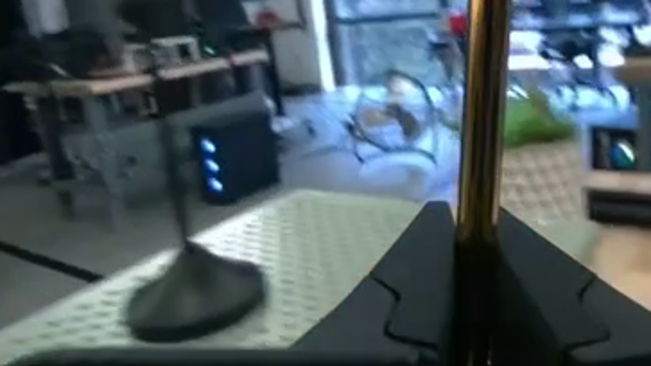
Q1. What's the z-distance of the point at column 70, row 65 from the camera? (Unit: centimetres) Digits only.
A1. 358.2

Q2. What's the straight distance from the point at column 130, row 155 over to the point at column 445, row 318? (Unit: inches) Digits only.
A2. 150.6

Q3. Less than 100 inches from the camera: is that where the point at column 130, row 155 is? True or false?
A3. False.

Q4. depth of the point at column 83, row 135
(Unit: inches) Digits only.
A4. 140.3

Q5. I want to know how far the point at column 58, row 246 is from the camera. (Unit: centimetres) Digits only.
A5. 345.7

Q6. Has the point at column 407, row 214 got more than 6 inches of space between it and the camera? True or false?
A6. True.

